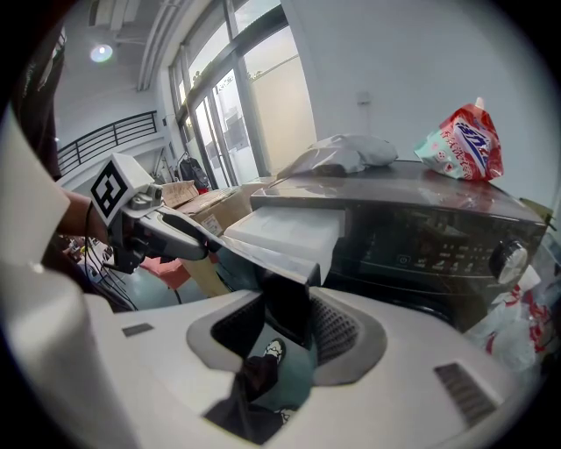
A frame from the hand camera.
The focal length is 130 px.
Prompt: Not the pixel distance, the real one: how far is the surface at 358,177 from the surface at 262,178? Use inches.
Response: 59.9

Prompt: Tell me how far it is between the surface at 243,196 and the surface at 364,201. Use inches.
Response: 27.2

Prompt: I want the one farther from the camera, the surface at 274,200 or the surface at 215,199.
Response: surface at 215,199

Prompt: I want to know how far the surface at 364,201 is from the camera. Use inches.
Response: 5.8

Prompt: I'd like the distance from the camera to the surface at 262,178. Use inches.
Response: 63.9

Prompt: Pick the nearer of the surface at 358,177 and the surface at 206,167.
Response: surface at 358,177

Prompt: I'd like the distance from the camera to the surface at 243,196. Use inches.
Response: 28.9

